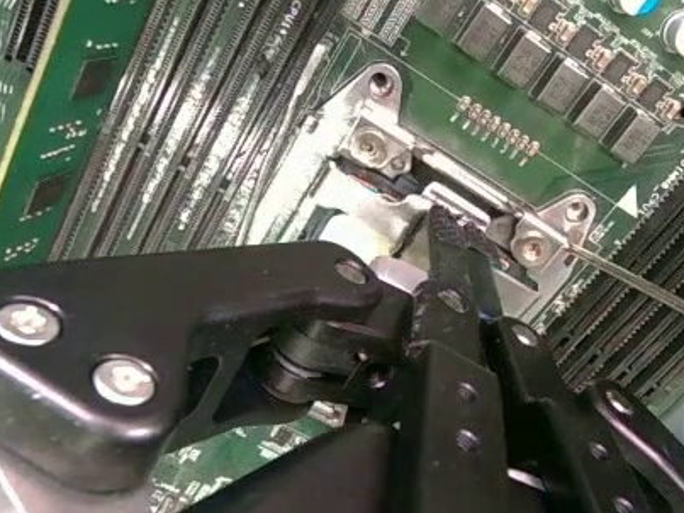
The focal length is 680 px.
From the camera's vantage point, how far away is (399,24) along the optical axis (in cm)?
14.6

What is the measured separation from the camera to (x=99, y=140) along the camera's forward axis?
16.0cm

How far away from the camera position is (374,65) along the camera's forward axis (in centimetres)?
14.9

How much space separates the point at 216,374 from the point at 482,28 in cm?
9.0

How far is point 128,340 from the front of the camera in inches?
2.96

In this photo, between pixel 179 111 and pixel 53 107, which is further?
pixel 179 111

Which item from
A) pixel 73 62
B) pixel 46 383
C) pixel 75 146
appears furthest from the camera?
pixel 75 146

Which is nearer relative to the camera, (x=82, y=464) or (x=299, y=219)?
(x=82, y=464)

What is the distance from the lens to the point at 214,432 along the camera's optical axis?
10.0 centimetres

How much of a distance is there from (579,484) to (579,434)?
1.2 centimetres

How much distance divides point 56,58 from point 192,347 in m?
0.07

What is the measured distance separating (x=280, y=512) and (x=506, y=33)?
0.11 m

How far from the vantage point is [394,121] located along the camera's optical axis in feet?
0.50

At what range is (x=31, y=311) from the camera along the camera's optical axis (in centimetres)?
7.3

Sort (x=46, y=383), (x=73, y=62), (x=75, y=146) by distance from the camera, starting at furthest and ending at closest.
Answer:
(x=75, y=146)
(x=73, y=62)
(x=46, y=383)

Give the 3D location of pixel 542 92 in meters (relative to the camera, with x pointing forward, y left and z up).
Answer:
(0.142, -0.043, 0.035)

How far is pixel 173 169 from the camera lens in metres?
0.16

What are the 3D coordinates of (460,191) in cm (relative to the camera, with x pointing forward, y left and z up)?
(15.8, -2.8, 1.5)

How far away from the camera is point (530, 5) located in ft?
0.46

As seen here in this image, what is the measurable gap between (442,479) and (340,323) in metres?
0.04

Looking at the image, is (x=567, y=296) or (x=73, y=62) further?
(x=567, y=296)

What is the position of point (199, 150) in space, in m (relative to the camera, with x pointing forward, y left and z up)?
(0.162, 0.033, 0.025)

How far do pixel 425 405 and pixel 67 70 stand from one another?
9.5 cm
